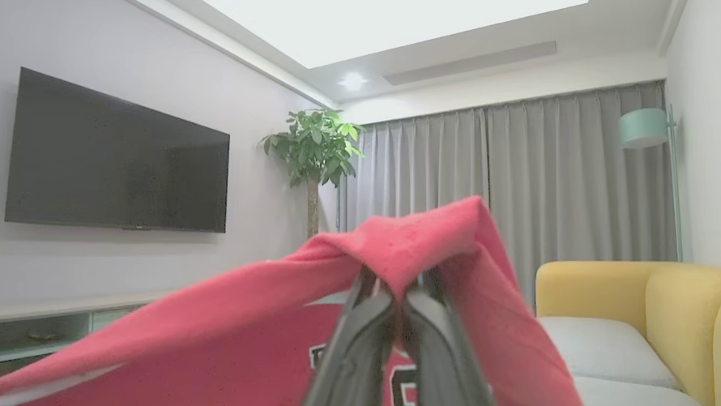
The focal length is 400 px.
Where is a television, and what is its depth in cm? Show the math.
Location: (117, 164)
Endpoints: (12, 144), (228, 162)
Span in the image = √((228 − 12)² + (162 − 144)²) = 217 px
Actual span ≈ 117.4 cm
Depth = focal length × actual span / span in the image = 400 × 117.4 / 217 = 216.4 cm
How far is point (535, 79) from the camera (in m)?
3.461
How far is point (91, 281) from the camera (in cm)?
208.0
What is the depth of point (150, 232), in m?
2.389
